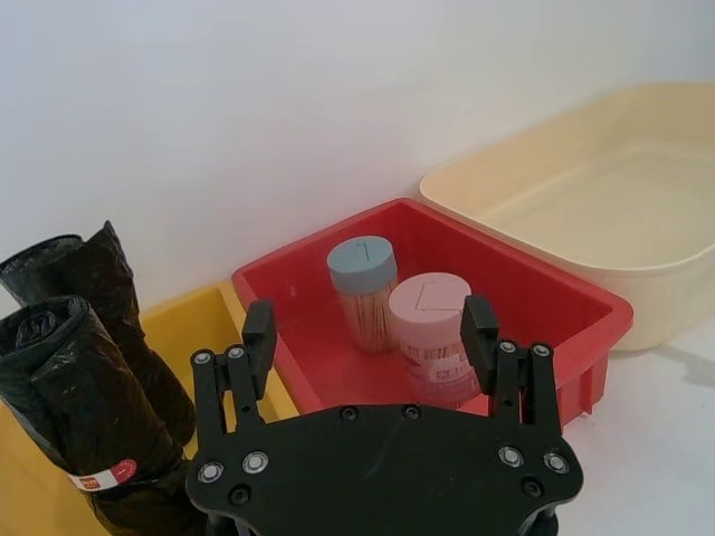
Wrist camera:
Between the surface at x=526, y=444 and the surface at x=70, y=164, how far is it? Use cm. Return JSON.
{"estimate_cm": 32.4}
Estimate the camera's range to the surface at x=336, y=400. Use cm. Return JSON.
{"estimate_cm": 32.1}
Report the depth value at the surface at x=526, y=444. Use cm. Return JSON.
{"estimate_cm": 11.0}
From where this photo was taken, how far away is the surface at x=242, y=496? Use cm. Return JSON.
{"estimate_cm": 10.2}
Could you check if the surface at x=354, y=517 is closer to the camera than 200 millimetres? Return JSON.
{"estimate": true}
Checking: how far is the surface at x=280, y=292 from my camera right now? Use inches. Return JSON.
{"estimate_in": 15.8}
